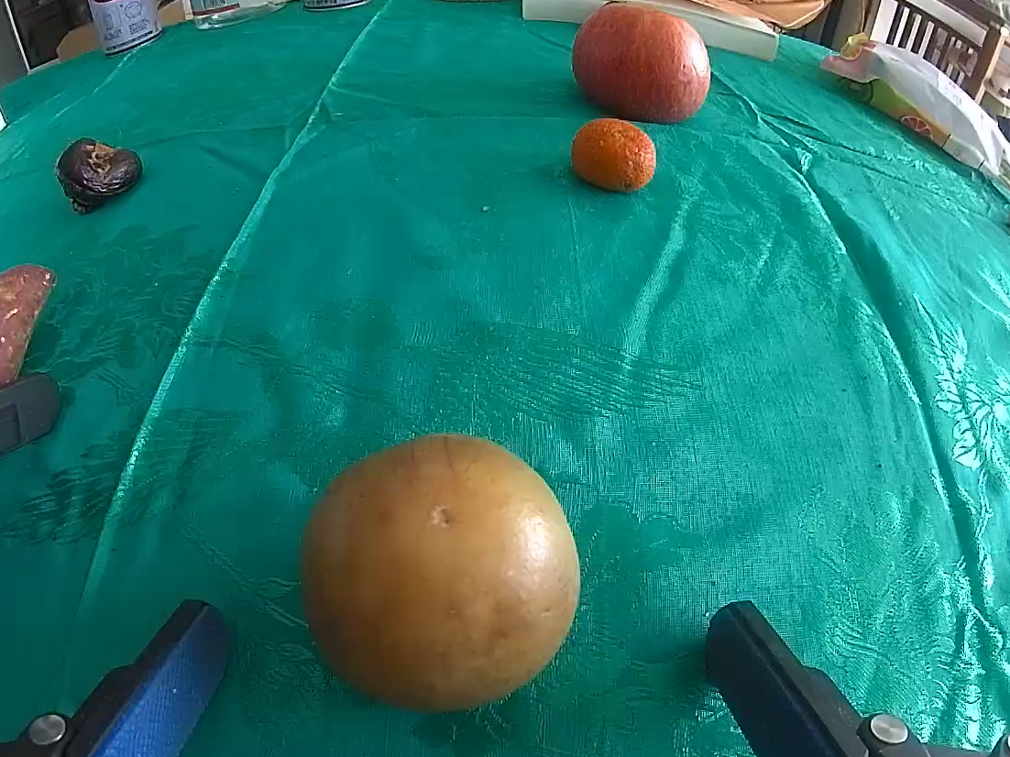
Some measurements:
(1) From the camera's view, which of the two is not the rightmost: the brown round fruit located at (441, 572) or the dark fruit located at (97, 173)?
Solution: The dark fruit.
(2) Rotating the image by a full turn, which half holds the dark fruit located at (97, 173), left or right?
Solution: Left.
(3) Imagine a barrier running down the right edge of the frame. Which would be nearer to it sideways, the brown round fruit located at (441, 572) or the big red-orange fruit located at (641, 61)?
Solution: The big red-orange fruit.
